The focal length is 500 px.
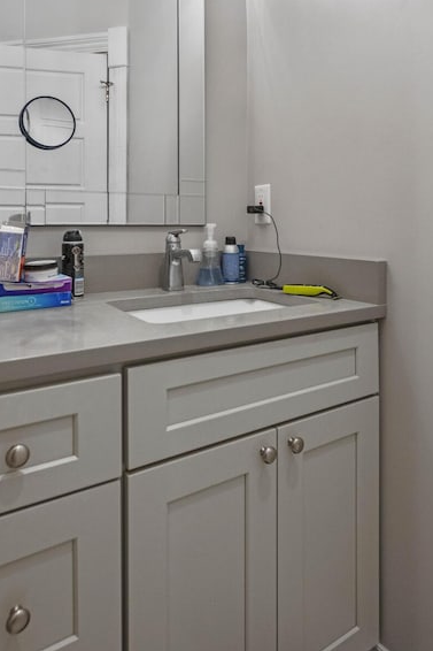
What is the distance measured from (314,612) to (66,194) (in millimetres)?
1128

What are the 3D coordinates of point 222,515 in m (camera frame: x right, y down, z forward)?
(0.01, 0.34, 1.00)

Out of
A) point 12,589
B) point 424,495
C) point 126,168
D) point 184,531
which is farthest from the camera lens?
point 126,168

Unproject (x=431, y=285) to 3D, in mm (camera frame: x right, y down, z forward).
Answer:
(468, -90, 1074)

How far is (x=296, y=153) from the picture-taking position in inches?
55.7

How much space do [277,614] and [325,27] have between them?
139 cm

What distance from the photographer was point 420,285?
1.10 meters

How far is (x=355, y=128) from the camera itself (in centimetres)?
120

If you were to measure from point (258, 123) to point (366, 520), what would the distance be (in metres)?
1.17

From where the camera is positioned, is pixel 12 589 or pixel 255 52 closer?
pixel 12 589

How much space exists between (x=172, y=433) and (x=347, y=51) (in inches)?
40.2

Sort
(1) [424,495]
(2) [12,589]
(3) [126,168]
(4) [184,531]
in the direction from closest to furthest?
(2) [12,589] < (4) [184,531] < (1) [424,495] < (3) [126,168]

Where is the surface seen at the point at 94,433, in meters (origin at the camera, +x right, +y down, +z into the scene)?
(-0.19, 0.16, 0.82)

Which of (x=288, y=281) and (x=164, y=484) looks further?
(x=288, y=281)

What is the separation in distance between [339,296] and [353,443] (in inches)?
13.9

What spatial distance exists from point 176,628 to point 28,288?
2.32 ft

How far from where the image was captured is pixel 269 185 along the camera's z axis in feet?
5.05

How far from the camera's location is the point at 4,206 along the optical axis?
1223 mm

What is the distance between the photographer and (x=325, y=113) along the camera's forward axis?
1290mm

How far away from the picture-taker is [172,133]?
1.45m

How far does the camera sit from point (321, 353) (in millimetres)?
1096

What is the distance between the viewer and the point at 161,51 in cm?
138

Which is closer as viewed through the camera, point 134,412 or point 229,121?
point 134,412
